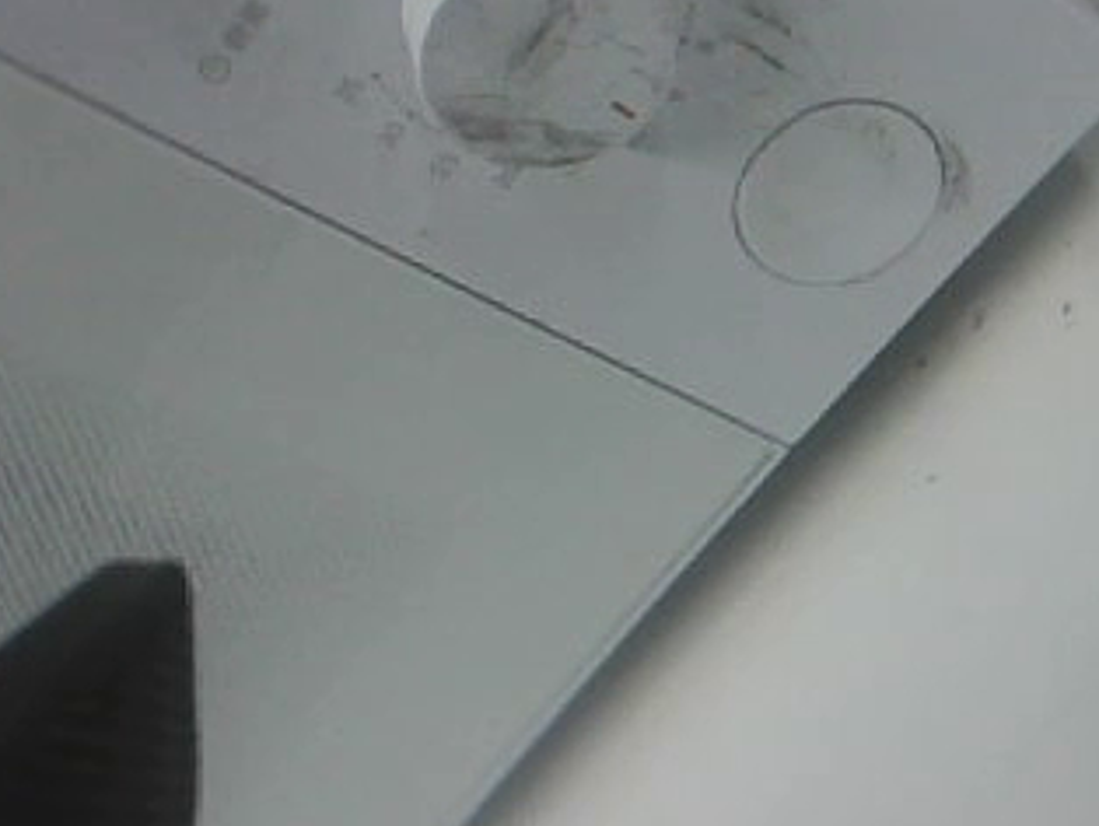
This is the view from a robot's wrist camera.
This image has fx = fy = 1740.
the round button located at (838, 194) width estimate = 0.035 m
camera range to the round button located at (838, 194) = 0.282 m
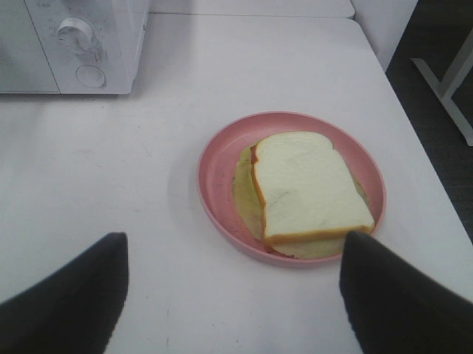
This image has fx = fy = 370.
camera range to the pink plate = 0.451 m
